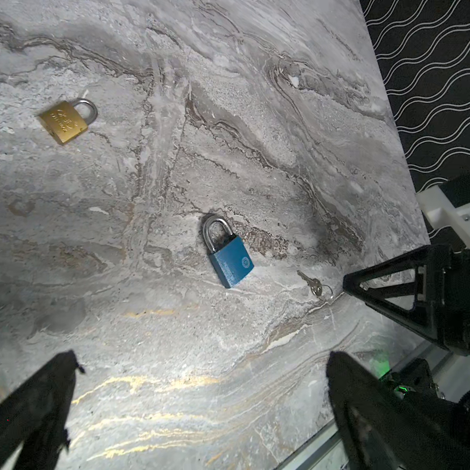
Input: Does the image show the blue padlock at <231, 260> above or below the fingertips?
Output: In the image, the blue padlock at <231, 260> is above the fingertips.
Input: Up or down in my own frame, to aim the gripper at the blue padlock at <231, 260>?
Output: The gripper should go down.
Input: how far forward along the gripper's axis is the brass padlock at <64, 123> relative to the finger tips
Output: 14.9 cm in the pointing direction.
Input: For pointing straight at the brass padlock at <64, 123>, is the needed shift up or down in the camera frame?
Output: Up, in the image.
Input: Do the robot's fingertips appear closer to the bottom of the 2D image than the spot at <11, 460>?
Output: No.
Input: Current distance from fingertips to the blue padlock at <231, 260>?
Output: Around 15.6 cm to the blue padlock at <231, 260>.
